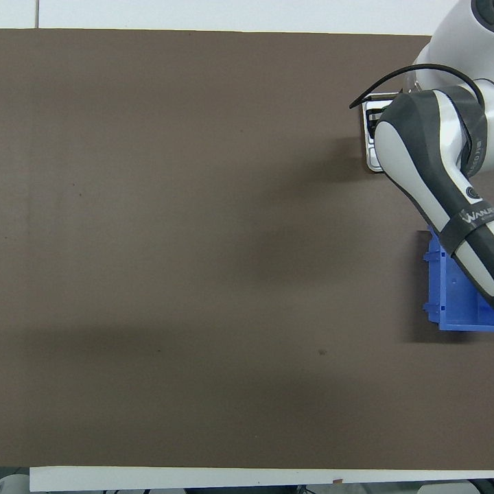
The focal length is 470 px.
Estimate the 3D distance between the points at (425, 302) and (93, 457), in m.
0.641
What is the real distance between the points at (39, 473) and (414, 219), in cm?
80.0
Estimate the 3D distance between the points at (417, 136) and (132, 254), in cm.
55.4
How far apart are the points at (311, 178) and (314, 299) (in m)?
0.221
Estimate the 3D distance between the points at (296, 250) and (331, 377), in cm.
23.4
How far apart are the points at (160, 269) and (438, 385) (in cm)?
53.8
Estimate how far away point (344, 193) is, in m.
0.860
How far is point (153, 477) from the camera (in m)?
0.817
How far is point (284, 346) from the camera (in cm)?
83.9
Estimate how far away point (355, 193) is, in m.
0.863
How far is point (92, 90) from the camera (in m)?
0.880
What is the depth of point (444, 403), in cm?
83.5
